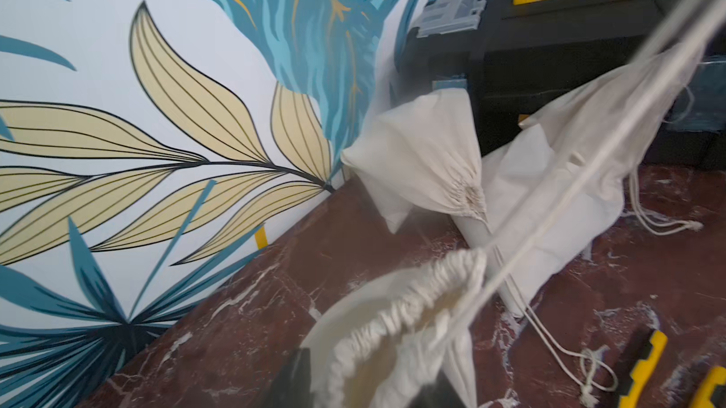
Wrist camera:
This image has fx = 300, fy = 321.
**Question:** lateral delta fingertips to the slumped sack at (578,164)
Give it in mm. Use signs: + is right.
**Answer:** 242

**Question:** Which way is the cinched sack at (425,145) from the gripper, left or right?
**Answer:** right

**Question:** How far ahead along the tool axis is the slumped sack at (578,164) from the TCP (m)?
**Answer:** 0.241

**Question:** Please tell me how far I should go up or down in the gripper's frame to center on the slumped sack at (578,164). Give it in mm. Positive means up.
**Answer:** -36

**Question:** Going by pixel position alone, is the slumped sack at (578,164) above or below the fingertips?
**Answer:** above

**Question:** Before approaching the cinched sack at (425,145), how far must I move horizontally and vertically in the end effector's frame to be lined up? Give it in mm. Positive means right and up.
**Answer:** (80, -27)

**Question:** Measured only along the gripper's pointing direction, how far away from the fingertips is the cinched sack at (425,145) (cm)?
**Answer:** 27.4

